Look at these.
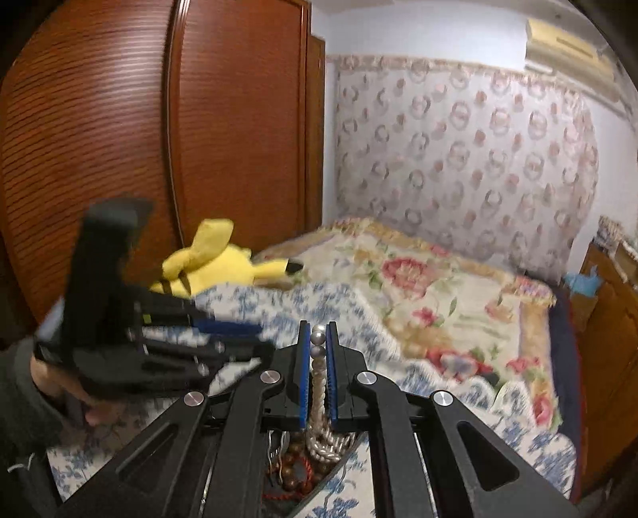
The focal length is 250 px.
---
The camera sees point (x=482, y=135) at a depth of 130.7 cm.
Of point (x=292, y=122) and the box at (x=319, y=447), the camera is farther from point (x=292, y=122).
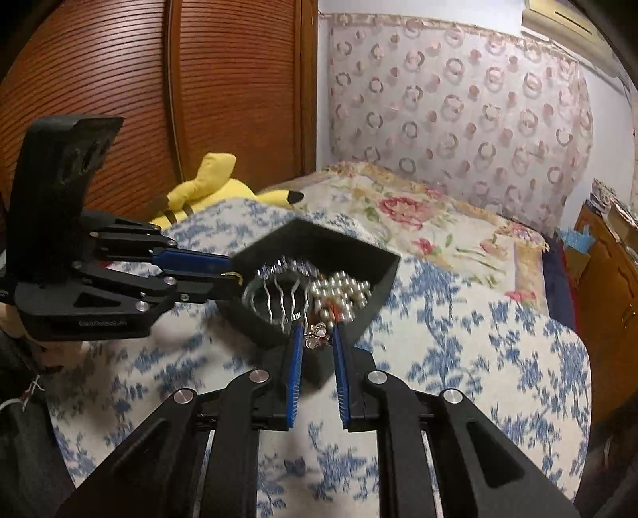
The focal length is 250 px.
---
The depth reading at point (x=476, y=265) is 74.2 cm.
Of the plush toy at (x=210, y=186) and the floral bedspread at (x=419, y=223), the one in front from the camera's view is the plush toy.
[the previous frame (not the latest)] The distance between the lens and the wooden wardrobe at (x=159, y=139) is 64.5 cm.
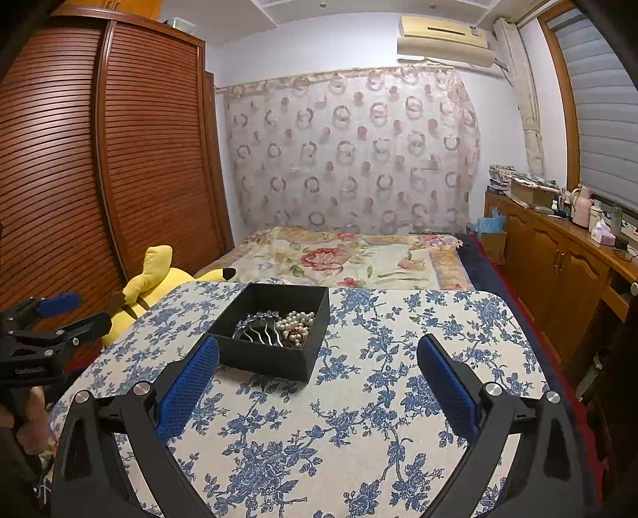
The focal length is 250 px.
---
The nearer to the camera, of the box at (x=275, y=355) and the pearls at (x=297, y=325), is the box.
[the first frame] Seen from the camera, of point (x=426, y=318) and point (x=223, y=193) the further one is point (x=223, y=193).
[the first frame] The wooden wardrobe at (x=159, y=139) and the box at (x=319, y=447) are 95.3 cm apart.
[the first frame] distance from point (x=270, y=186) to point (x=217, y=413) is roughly 117.0 cm
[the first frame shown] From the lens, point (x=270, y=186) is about 112.9 cm away.
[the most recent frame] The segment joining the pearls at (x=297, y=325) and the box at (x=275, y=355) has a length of 8.0 cm.
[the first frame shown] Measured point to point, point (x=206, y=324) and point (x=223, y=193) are 87.7 cm apart.
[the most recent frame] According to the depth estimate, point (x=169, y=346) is 32.9 cm from the camera.
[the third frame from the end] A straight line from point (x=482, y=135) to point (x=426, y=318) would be 152.1 cm long.
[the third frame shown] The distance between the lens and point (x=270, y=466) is 17.0 cm.
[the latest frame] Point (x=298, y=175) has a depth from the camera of 212.0 cm.
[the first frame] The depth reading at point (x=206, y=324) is 17.9 cm.
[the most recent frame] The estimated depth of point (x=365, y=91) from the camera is 166.9 cm.
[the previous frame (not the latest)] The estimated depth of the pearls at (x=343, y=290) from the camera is 23.1 cm.
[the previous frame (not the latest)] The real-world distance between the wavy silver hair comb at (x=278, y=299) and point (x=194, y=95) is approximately 90.0 cm.
